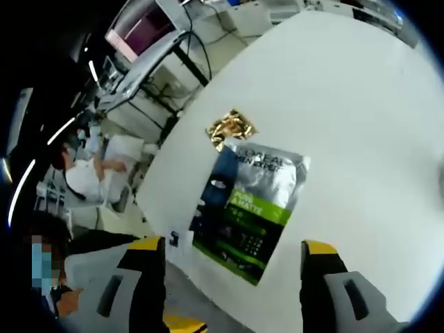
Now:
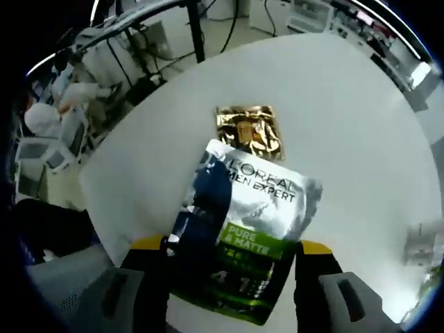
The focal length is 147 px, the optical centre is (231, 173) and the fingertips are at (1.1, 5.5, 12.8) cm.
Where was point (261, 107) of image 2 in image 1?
[229, 112]
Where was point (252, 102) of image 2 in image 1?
[228, 111]
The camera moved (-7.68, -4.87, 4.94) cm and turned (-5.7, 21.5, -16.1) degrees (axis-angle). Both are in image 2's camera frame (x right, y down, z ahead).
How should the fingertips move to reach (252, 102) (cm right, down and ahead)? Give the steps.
In image 1: (228, 111)
Lens distortion: small
Without the rotation = (228, 111) rotated by (5.7, -21.5, 16.1) degrees = (191, 82)
Disparity in x = 191 - 252 = -61 px
Pixels from centre = 191 - 231 = -40 px
Depth = (focal length * move right - pixels from centre * move ahead) / disparity = (147 * (-7.68) - (-40) * 4.94) / (-61) = (-1128.96 - (-197.6)) / (-61) = -931.36 / (-61) = 15.3 cm
Right of the camera: about 2.4 cm
Down from the camera: about -8.1 cm
From the fingertips = (right, down, depth) - fingertips = (2.4, -8.1, 15.3) - (1.1, 5.5, 12.8) = (1.3, -13.6, 2.5) cm
Between the fingers? no
